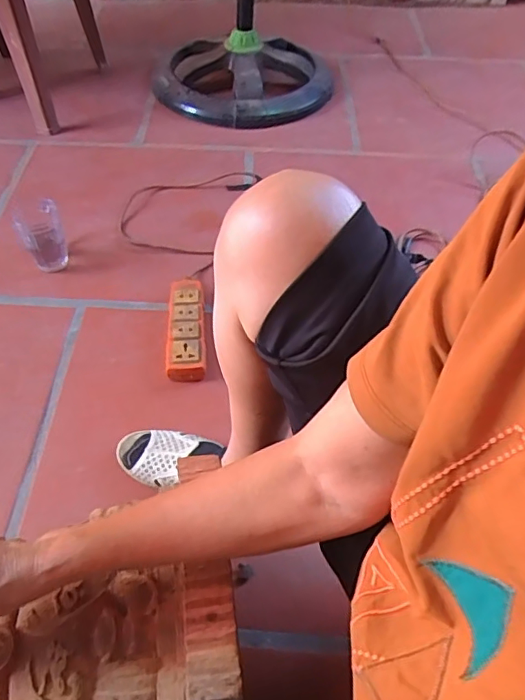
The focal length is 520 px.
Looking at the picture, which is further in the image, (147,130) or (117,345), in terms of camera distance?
(147,130)

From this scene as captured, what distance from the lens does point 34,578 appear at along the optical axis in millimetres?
349

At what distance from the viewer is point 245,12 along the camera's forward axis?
130.8cm

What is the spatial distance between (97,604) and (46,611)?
4.2 cm

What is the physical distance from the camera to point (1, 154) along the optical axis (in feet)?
3.96

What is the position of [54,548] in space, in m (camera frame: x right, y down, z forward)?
(-0.155, 0.148, 0.367)

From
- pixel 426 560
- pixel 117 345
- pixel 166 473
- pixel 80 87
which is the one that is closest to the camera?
pixel 426 560

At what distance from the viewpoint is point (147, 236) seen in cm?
102.1

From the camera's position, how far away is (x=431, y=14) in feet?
5.72

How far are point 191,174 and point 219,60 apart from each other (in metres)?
0.42

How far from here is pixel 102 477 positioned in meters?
0.71

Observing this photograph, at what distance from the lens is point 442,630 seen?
1.014ft

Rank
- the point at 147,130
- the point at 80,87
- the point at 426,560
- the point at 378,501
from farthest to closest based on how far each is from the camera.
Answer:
the point at 80,87
the point at 147,130
the point at 378,501
the point at 426,560

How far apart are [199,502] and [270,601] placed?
319 millimetres

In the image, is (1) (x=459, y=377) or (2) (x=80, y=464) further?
(2) (x=80, y=464)

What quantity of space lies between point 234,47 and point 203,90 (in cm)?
13.4

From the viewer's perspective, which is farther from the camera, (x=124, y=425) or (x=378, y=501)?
(x=124, y=425)

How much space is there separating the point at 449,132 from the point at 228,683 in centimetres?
132.6

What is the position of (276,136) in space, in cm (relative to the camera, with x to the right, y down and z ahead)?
(3.0, -51.5, 128.0)

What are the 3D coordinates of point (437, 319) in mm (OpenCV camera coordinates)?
(90, -15, 282)

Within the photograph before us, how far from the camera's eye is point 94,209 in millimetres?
1069

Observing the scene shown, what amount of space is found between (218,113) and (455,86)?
2.197 ft

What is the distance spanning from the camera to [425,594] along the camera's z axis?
30.2 cm
